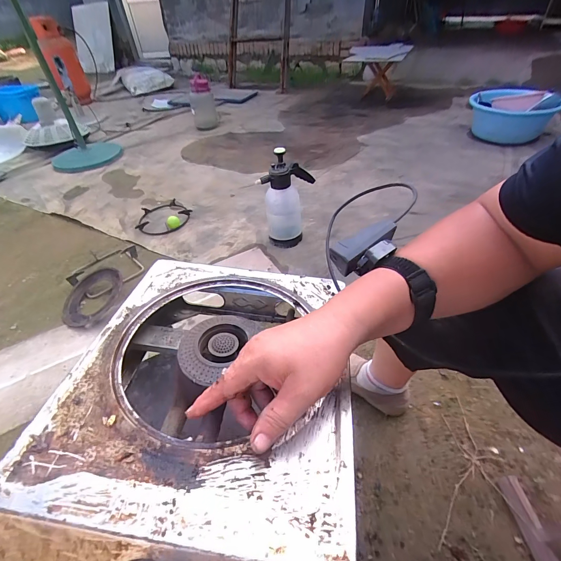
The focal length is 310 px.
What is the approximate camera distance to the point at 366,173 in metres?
1.385

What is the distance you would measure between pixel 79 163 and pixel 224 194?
3.389 ft

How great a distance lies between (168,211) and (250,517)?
4.428ft

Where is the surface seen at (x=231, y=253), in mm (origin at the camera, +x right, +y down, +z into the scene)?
(-186, -103, 1175)

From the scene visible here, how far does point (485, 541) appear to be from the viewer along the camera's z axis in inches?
21.40

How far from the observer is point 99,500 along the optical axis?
0.236 m

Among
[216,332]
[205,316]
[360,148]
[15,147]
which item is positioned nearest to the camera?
[216,332]

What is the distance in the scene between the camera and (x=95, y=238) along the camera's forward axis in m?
1.316

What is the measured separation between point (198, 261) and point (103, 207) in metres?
0.687

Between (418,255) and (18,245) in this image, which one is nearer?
(418,255)

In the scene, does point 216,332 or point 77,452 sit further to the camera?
point 216,332

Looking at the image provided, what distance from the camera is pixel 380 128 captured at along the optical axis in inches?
71.85

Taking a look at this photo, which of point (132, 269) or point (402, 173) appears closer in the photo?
point (132, 269)

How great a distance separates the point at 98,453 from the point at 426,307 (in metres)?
0.315

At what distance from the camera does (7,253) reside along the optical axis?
1282mm

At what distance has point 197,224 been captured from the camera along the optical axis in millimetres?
1328

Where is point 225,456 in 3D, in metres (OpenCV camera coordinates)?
(-0.046, 0.149, 0.263)

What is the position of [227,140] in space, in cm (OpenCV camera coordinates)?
(-32.8, -87.0, 192.7)

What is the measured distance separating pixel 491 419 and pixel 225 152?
1.747m

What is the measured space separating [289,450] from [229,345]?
129 millimetres

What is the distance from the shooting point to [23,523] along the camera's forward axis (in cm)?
22.8

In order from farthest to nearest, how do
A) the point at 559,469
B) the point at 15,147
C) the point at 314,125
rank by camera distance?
the point at 15,147, the point at 314,125, the point at 559,469

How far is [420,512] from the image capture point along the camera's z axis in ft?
1.898
